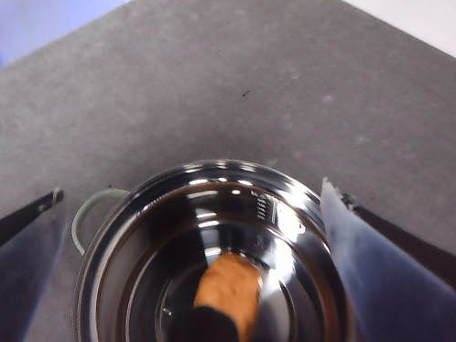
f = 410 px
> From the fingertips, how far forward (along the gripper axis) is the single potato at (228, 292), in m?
0.162 metres ahead.
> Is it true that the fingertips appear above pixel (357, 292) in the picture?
Yes.
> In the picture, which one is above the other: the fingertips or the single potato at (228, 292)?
In the picture, the fingertips are above the single potato at (228, 292).
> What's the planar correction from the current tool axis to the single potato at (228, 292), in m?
0.028 metres to the right and 0.193 metres down, roughly.
